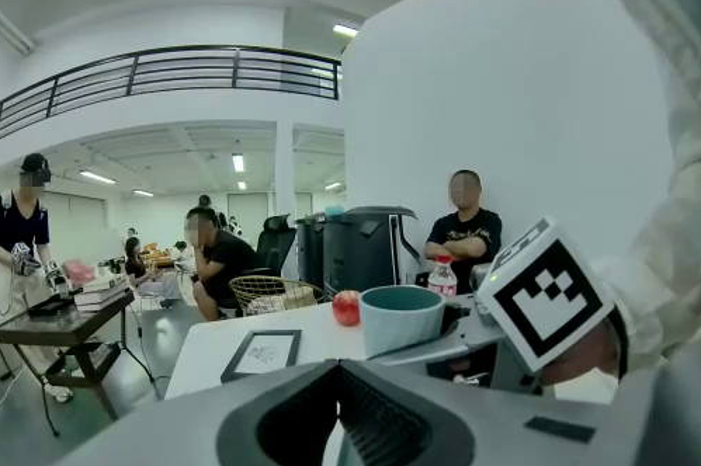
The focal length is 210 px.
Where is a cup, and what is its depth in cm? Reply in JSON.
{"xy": [402, 317], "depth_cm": 15.7}
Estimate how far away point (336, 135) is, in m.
3.158
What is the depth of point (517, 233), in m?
1.011
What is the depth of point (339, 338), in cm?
41.6
